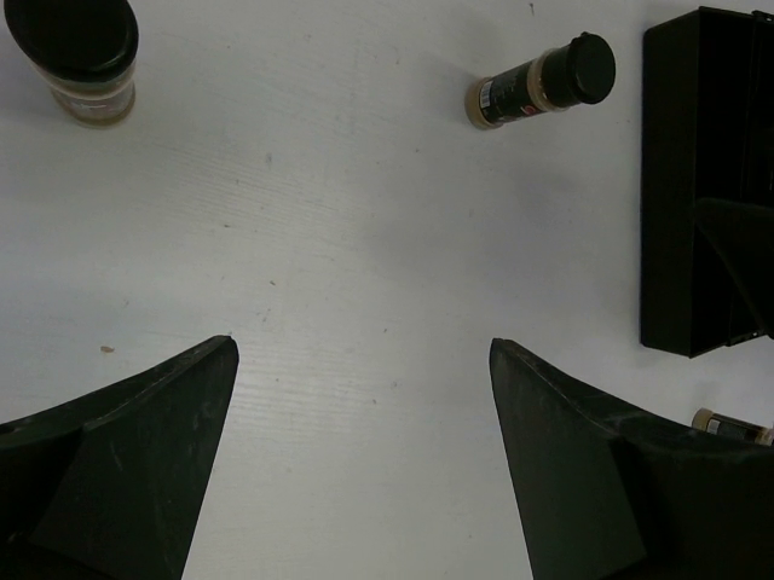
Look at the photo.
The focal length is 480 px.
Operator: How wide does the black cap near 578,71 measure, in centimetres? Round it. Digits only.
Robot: 4
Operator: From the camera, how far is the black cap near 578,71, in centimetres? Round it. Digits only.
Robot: 28
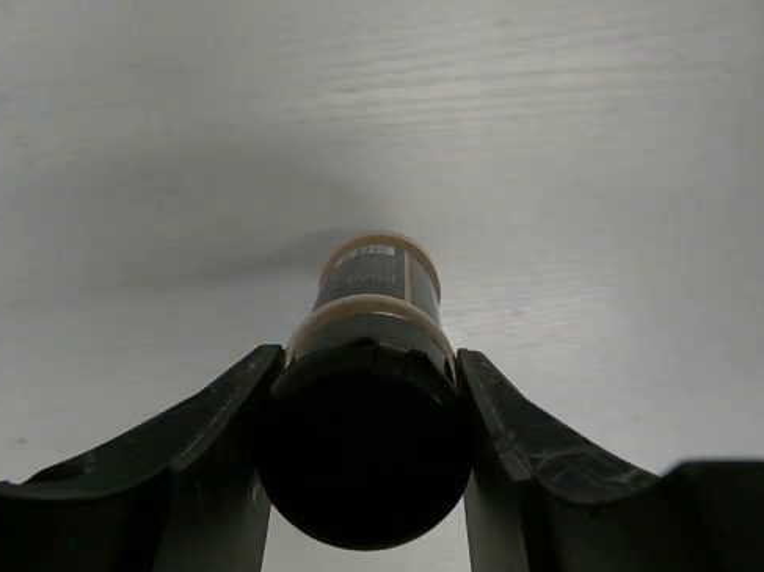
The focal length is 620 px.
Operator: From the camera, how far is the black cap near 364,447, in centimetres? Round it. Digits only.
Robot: 11
